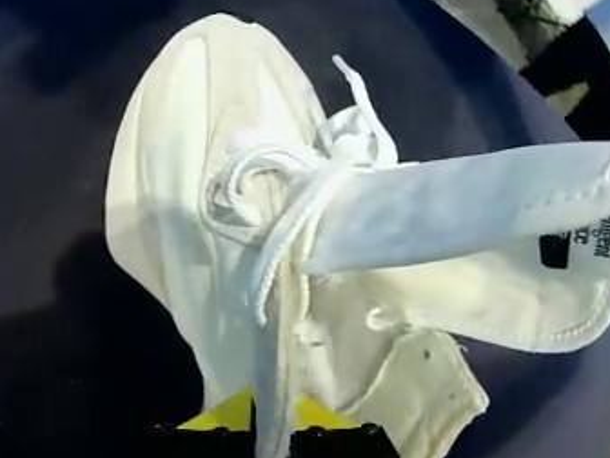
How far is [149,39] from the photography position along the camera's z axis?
0.808 ft

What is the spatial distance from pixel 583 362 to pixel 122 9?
61.9 cm

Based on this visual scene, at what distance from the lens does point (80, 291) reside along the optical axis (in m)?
0.200

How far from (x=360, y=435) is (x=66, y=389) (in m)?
0.200

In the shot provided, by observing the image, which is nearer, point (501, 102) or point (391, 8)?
point (391, 8)

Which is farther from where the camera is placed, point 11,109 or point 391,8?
point 391,8

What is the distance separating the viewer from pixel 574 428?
35.5cm

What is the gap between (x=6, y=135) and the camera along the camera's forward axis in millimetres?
196

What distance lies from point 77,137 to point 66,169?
24 mm

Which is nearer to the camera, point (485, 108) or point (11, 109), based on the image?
point (11, 109)

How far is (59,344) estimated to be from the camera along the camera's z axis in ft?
0.618

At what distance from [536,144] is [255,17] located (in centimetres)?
34.8

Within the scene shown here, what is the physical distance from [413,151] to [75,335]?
0.942ft

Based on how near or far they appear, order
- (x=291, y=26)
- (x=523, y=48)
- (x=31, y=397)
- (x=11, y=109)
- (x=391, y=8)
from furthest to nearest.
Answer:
(x=523, y=48), (x=391, y=8), (x=291, y=26), (x=11, y=109), (x=31, y=397)

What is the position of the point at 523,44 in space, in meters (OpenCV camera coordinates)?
(1.356, -1.122, 1.873)

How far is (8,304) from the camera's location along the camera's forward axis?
0.180 meters

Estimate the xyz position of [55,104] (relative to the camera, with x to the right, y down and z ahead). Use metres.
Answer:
(-0.168, -0.088, 0.212)

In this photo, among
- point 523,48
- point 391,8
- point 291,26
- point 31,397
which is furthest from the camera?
point 523,48

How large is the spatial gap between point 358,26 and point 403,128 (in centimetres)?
10.8

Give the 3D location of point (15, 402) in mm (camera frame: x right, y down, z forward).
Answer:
(-176, 107, 168)

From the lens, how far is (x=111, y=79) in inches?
9.08

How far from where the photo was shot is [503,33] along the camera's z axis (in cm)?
179.9

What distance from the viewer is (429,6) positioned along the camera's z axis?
375 millimetres
